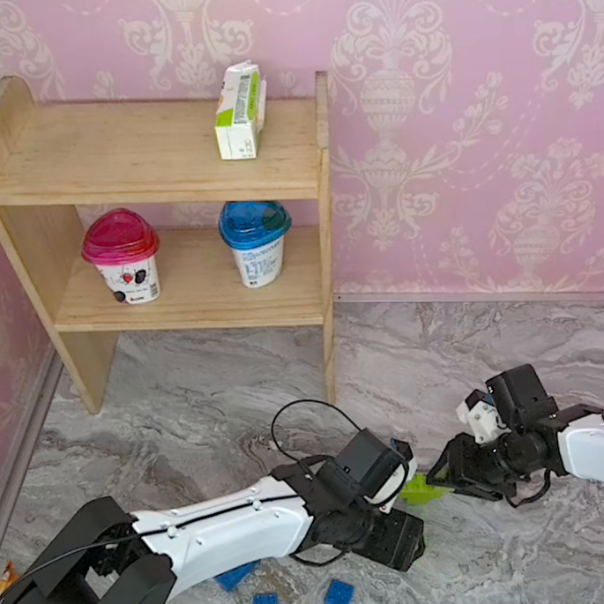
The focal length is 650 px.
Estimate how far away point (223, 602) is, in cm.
87.5
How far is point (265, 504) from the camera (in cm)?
59.5
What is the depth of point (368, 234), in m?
1.149
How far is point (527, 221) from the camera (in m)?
1.128
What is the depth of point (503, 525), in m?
0.946
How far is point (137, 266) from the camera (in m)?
0.868
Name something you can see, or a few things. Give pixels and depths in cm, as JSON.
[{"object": "pink lid yogurt cup", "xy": [123, 242], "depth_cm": 84.7}, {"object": "wooden two-tier shelf", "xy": [17, 142], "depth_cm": 80.1}, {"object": "blue lid yogurt cup", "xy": [257, 229], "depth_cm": 87.8}, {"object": "blue small lego", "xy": [339, 595], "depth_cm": 86.3}]
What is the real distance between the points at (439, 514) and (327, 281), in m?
0.379
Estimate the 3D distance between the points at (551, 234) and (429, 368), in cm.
31.9
